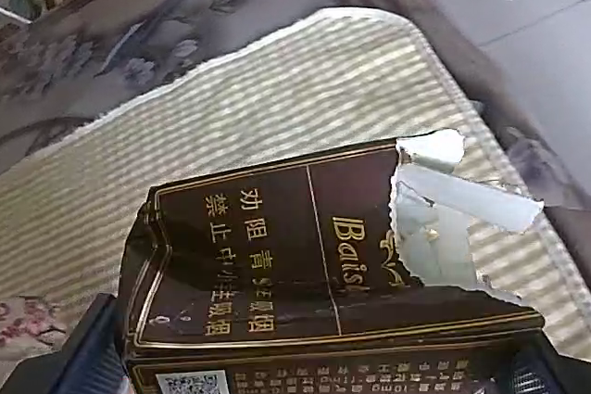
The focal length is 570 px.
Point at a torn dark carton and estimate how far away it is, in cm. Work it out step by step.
Position in the image: (308, 277)
Endpoints: (120, 285), (473, 267)
Size in the image = √((473 - 120)² + (285 - 267)²) = 353 px
Physical size ≈ 6.9 cm
Distance from the camera = focal length × physical size / size in the image = 570 × 6.9 / 353 = 11.1 cm
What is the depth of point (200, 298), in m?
0.102
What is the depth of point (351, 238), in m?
0.104
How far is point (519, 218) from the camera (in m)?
0.114
